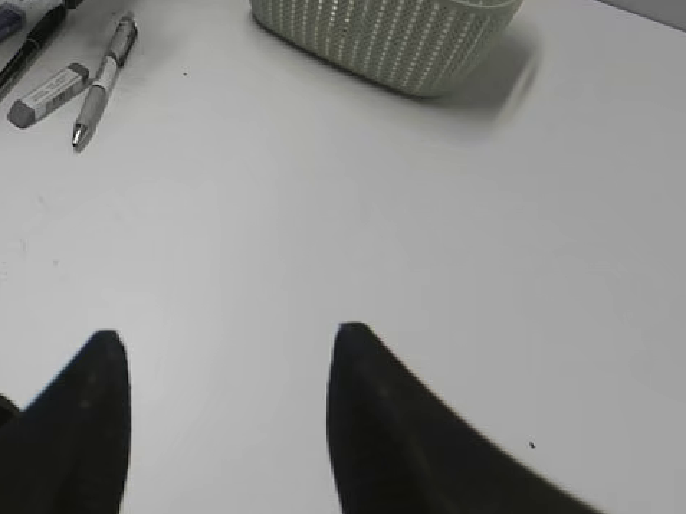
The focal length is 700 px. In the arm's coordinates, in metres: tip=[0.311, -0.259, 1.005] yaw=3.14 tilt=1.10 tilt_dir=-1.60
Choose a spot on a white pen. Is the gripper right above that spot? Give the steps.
White pen: at (127, 32)
Going straight down, the gripper lands: below the image
Error right in the image: about -0.059 m
Error up in the image: about 0.382 m
Image right, in the arm's axes = (cos(yaw), sin(yaw)) = (cos(3.14), sin(3.14)) = (-1.000, 0.002)
Image up, in the arm's axes = (-sin(yaw), cos(yaw)) = (-0.002, -1.000)
Move = error right * image right + error up * image up = -0.059 * (-1.000, 0.002) + 0.382 * (-0.002, -1.000) = (0.058, -0.382) m
New position = tip + move = (0.311, -0.259) + (0.058, -0.382) = (0.369, -0.641) m
Distance to move = sqrt(0.058^2 + (-0.382)^2) = 0.386 m
Lined up (within 0.02 m)? 0.386 >= 0.02, so no
